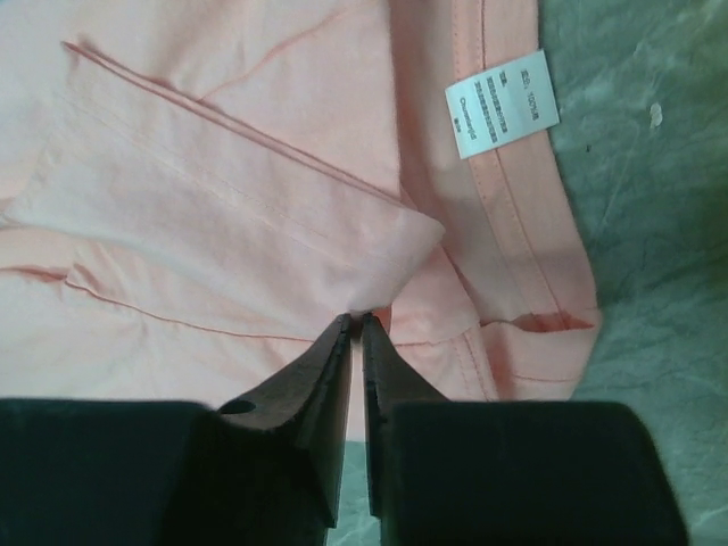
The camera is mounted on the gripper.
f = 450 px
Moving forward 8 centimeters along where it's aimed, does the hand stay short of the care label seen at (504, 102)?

no

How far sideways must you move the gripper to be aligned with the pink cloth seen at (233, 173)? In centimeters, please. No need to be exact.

Something like 5 centimeters left.

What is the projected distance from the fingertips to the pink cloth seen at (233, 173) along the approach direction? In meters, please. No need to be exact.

About 0.07 meters.

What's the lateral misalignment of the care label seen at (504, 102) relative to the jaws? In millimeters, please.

50 millimeters right, roughly.

